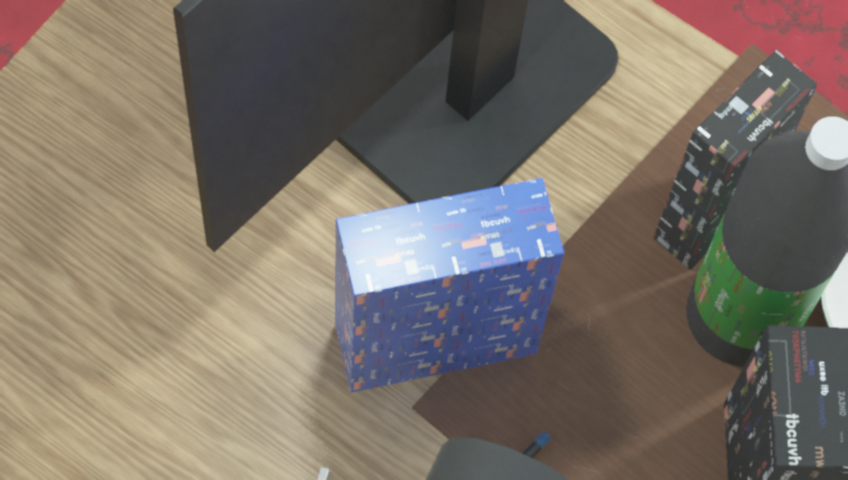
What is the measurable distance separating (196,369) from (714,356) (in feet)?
1.30

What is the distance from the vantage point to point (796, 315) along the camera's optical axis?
4.812 ft

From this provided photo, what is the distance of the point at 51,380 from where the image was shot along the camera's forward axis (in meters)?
1.53

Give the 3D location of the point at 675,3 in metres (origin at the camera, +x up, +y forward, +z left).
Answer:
(0.289, 2.492, -0.308)

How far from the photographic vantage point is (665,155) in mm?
1626

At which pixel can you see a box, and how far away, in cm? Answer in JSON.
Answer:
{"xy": [728, 153], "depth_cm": 141.6}

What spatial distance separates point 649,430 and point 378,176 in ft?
0.96

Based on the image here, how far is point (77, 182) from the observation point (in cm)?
159.8

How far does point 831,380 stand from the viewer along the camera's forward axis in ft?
4.52

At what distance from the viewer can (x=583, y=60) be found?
5.408ft

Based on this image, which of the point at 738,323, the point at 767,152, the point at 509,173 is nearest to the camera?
the point at 767,152

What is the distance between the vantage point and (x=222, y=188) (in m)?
1.37

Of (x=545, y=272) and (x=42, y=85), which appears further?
(x=42, y=85)

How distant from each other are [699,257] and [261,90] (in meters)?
0.43

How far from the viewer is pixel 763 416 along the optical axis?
1.40m

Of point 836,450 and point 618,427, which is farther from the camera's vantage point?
point 618,427

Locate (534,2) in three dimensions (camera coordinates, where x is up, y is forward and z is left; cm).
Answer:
(19.4, 166.7, -9.0)

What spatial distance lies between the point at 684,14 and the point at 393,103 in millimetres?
941
